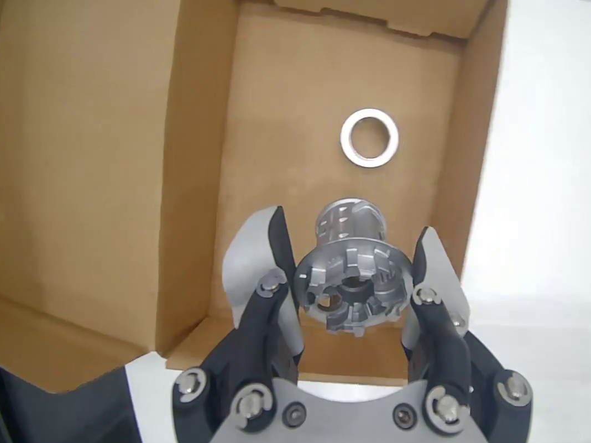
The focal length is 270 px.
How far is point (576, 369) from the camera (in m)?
0.281
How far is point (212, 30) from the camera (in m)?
0.192
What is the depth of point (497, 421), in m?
0.064
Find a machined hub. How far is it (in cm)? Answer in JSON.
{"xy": [352, 243], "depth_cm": 11.0}
